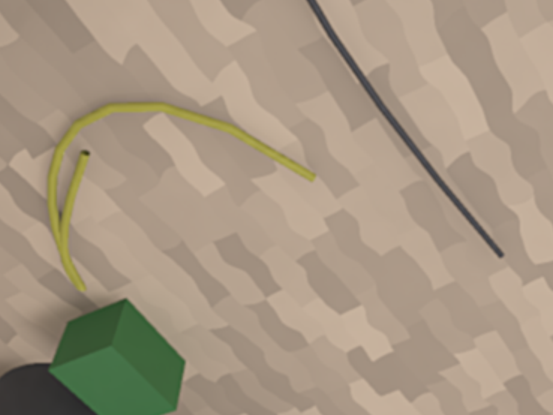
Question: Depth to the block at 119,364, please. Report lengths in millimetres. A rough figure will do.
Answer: 396 mm.

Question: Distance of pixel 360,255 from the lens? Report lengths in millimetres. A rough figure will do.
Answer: 389 mm.

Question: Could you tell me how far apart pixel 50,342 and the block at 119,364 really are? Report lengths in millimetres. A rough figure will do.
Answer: 73 mm.

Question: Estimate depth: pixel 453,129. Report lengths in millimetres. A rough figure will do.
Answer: 337 mm.

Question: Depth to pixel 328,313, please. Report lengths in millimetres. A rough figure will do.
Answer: 419 mm.

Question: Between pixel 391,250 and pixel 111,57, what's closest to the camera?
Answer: Pixel 111,57.

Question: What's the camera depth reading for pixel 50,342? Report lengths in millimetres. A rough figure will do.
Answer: 444 mm.

